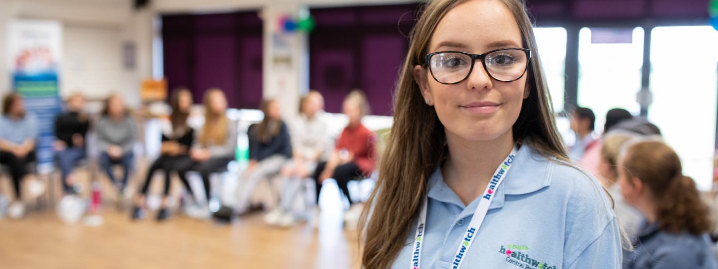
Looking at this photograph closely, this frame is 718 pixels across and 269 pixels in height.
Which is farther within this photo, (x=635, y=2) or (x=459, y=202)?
(x=635, y=2)

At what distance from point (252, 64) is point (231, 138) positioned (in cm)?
398

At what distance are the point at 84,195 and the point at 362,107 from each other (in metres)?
3.73

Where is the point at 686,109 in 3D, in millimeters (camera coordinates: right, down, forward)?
(3888, -299, 6883)

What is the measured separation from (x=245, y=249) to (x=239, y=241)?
0.84 feet

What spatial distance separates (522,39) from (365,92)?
25.1 ft

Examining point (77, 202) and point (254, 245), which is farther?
point (77, 202)

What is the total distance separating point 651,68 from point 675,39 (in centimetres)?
40

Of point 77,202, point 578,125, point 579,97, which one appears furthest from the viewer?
point 579,97

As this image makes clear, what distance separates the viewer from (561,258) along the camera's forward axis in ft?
3.30

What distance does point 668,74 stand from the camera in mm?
6805

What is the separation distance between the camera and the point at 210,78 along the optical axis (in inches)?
405

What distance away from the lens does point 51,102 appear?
28.5ft

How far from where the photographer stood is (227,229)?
213 inches

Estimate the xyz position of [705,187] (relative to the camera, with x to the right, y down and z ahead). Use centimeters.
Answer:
(402, 61, 672)

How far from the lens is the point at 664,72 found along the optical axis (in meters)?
6.80

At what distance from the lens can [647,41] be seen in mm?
6758

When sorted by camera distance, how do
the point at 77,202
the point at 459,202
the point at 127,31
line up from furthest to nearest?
the point at 127,31 → the point at 77,202 → the point at 459,202

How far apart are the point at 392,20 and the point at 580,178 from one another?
7458 millimetres

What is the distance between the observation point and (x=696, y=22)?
21.3 feet

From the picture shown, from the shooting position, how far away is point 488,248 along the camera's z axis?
1048 millimetres

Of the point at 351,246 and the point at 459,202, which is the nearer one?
the point at 459,202

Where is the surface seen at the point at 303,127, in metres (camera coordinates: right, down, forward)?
(-0.56, -0.07, 5.84)
